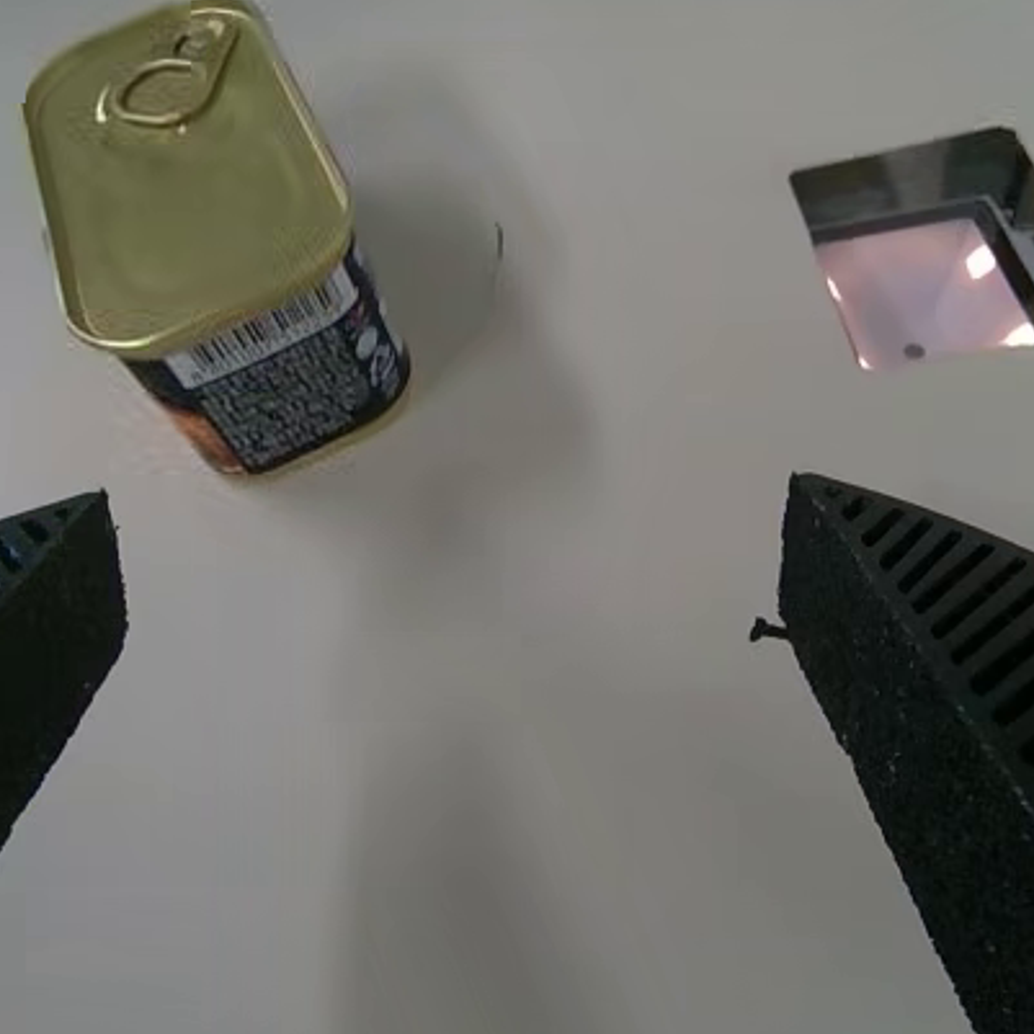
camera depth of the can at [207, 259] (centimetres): 18.4
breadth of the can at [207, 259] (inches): 2.2
